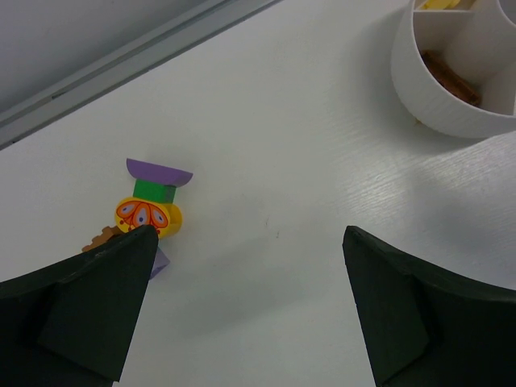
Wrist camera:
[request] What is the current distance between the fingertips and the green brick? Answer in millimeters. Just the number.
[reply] 201
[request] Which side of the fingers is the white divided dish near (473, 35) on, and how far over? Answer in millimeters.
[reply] 160 right
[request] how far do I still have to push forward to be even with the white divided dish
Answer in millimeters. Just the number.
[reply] 150
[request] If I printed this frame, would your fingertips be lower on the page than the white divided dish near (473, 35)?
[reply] yes
